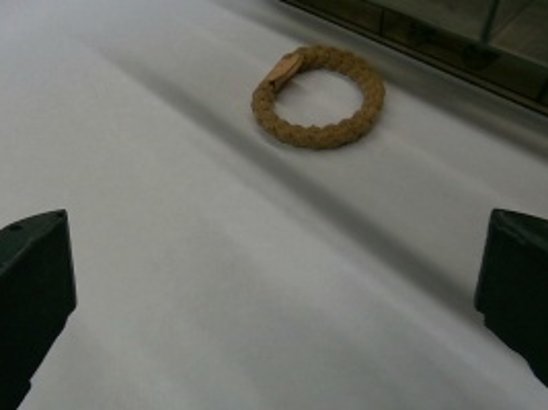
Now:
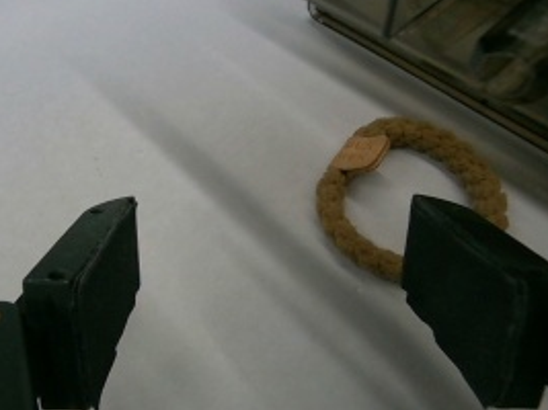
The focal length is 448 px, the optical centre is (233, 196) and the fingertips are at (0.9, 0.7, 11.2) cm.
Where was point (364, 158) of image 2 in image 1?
[283, 70]
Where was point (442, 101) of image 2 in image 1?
[352, 38]
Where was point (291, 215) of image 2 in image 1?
[235, 116]
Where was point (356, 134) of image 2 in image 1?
[282, 59]
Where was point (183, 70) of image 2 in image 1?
[162, 35]
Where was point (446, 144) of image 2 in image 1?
[346, 59]
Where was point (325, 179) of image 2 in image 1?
[258, 88]
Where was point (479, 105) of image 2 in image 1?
[377, 36]
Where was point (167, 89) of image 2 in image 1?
[149, 48]
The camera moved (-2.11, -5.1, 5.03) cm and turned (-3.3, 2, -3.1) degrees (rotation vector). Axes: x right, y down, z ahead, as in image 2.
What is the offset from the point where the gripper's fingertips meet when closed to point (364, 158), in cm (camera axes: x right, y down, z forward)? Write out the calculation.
Match in image 1: (283, 70)
Lens distortion: small
Without the rotation = (283, 70) rotated by (3.3, -2, 3.1) degrees = (276, 45)
Parallax in y = 45 - 158 = -113 px
Pixels from centre = 45 - 196 = -151 px
Depth = (focal length * move down - pixels from centre * move ahead) / parallax = (448 * (-5.1) - (-151) * 5.03) / (-113) = (-2284.8 - (-759.53)) / (-113) = -1525.27 / (-113) = 13.5 cm
Right of the camera = (x - centre x) * depth / focal length = (364 - 233) * 13.5 / 448 = 3.9 cm
Down from the camera = (y - centre y) * depth / focal length = (158 - 196) * 13.5 / 448 = -1.1 cm
From the fingertips = (right, down, depth) - fingertips = (3.9, -1.1, 13.5) - (0.9, 0.7, 11.2) = (3.0, -1.8, 2.3) cm
Between the fingers? no
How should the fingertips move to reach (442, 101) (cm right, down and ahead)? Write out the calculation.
Match in image 1: (352, 38)
Lens distortion: small
Without the rotation = (352, 38) rotated by (3.3, -2, 3.1) degrees = (347, 16)
Parallax in x = 347 - 442 = -95 px
Pixels from centre = 347 - 233 = 114 px
Depth = (focal length * move right - pixels from centre * move ahead) / parallax = (448 * (-2.11) - 114 * 5.03) / (-95) = (-945.28 - 573.42) / (-95) = -1518.7 / (-95) = 16.0 cm
Right of the camera = (x - centre x) * depth / focal length = (442 - 233) * 16.0 / 448 = 7.5 cm
Down from the camera = (y - centre y) * depth / focal length = (101 - 196) * 16.0 / 448 = -3.4 cm
From the fingertips = (right, down, depth) - fingertips = (7.5, -3.4, 16.0) - (0.9, 0.7, 11.2) = (6.6, -4.1, 4.8) cm
Between the fingers? no
